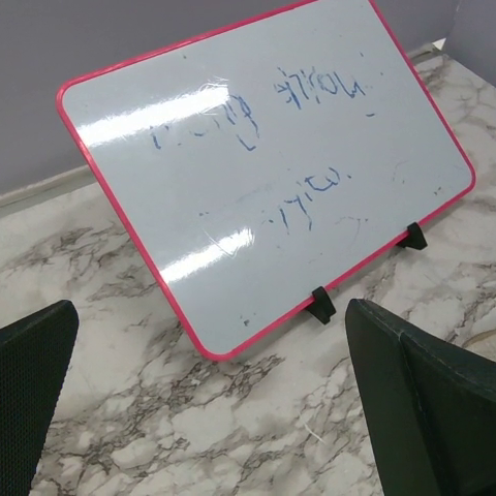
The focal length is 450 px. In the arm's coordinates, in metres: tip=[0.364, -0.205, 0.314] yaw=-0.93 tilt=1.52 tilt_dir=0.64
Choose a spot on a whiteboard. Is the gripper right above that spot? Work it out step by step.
Whiteboard: at (266, 140)
Going straight down, the gripper lands at: (217, 481)
Offset right in the image ≈ 0.049 m
Offset up in the image ≈ 0.304 m
Image right, in the arm's axes = (cos(yaw), sin(yaw)) = (cos(-0.93), sin(-0.93)) = (0.598, -0.802)
Image up, in the arm's axes = (-sin(yaw), cos(yaw)) = (0.802, 0.598)
Move = offset right × image right + offset up × image up = 0.049 × (0.598, -0.802) + 0.304 × (0.802, 0.598) = (0.273, 0.142) m
New position = tip + move = (0.364, -0.205) + (0.273, 0.142) = (0.637, -0.063) m
Length of the move = √(0.273² + 0.142²) = 0.308 m
Lined up (within 0.02 m)? 0.308 ≥ 0.02, so no
